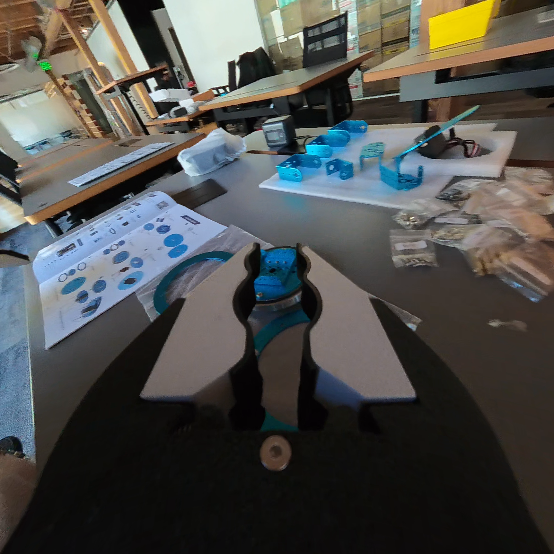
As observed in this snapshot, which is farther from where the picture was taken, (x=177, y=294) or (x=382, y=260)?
(x=177, y=294)

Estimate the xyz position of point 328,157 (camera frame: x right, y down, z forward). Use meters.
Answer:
(0.104, -0.243, 0.516)

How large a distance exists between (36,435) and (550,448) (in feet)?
1.250

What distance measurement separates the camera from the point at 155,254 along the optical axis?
429 mm

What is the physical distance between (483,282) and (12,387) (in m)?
2.105

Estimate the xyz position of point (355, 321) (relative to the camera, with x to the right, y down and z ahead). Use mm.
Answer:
(26, 14, 84)

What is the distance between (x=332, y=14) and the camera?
3.595 metres

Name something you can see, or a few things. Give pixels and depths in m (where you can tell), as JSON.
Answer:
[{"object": "booklet", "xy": [116, 259], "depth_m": 0.455}, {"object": "wired motor", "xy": [436, 136]}, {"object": "teal ring", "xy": [186, 273]}, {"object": "white foam sheet", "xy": [363, 189], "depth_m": 0.388}]

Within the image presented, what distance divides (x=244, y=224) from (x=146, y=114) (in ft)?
14.930

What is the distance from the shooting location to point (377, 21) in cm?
328.8

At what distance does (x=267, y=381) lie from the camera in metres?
0.213

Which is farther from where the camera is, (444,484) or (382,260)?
(382,260)

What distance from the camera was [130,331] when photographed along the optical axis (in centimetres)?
30.7

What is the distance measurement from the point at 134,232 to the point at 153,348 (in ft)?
1.685

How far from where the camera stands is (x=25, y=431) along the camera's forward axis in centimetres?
120.4

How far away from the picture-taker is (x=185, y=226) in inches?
18.79

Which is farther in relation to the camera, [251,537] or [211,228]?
[211,228]

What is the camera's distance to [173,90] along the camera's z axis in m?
2.740
